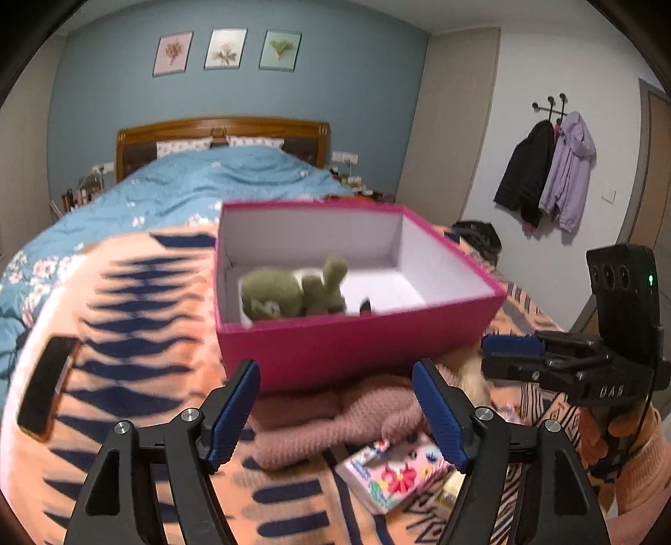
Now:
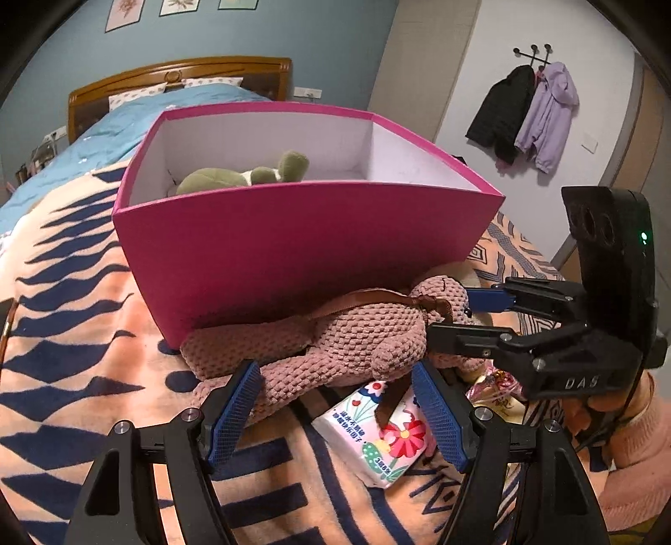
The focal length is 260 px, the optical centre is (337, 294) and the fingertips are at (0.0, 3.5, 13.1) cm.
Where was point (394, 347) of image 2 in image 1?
[397, 419]
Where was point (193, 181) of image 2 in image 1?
[257, 281]
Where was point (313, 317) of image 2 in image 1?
[342, 395]
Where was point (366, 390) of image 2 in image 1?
[374, 445]
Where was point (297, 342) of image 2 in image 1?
[329, 412]
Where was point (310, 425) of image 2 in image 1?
[334, 469]
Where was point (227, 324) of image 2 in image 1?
[280, 397]
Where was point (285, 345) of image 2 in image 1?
[320, 413]
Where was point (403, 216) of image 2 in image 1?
[419, 330]
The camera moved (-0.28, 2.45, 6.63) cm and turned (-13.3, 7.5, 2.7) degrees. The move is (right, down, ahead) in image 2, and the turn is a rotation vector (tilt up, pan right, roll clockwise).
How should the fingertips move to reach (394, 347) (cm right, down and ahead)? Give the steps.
In image 1: (397, 419)
Lens distortion: too large to triangulate
Estimated depth ≈ 12.2 cm
Right of the camera = (x − centre x) × depth / focal length = (394 − 337) × 12.2 / 260 = 2.7 cm
Down from the camera = (y − centre y) × depth / focal length = (347 − 294) × 12.2 / 260 = 2.5 cm
From the fingertips = (right, down, depth) − fingertips = (2.7, 2.5, 12.2) − (0.0, 3.5, 13.1) = (2.7, -1.0, -0.9) cm
Between the fingers? maybe
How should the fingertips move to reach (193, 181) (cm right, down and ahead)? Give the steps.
In image 1: (257, 281)
Lens distortion: too large to triangulate
Estimated depth ≈ 16.8 cm
Right of the camera ≈ -11.4 cm
Down from the camera ≈ -9.0 cm
From the fingertips = (right, down, depth) − fingertips = (-11.4, -9.0, 16.8) − (0.0, 3.5, 13.1) = (-11.4, -12.5, 3.7) cm
Between the fingers? no
